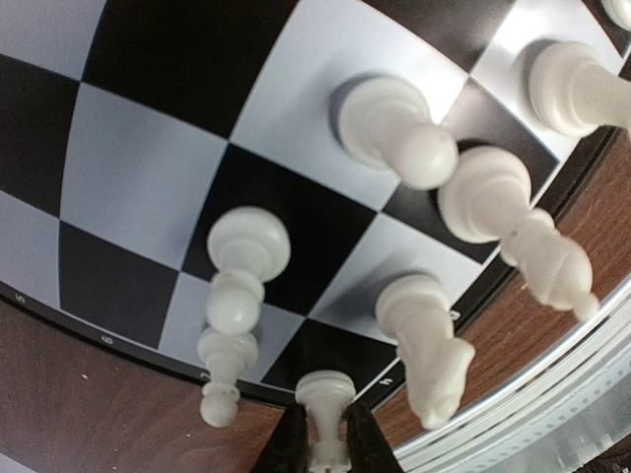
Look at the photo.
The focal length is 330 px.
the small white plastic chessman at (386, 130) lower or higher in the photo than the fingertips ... Higher
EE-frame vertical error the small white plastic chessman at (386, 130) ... Up: 0.083 metres
